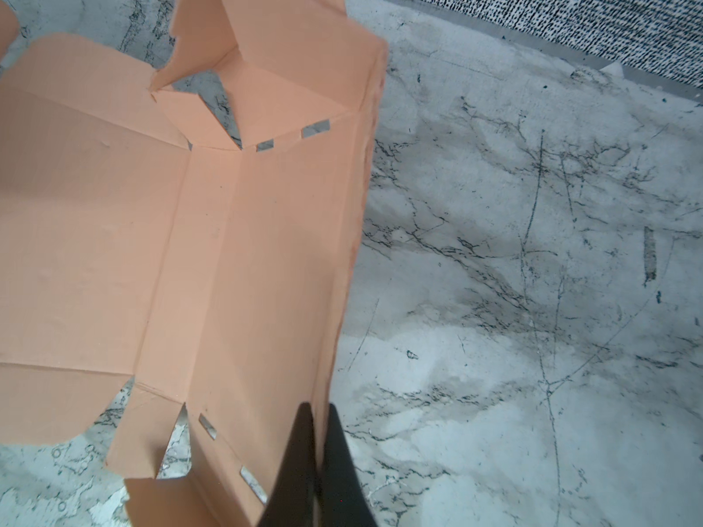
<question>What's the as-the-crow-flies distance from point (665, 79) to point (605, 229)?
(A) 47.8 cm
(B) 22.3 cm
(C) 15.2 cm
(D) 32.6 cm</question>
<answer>(C) 15.2 cm</answer>
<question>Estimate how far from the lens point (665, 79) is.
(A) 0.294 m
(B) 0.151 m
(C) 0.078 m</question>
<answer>(A) 0.294 m</answer>
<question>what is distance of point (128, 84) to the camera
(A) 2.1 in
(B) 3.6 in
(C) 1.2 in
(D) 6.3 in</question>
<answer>(D) 6.3 in</answer>
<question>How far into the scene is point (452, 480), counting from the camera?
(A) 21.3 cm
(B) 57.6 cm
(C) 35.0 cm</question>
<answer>(A) 21.3 cm</answer>
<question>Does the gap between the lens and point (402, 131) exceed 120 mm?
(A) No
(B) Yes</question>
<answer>(B) Yes</answer>
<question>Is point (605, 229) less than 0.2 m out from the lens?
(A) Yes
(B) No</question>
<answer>(B) No</answer>
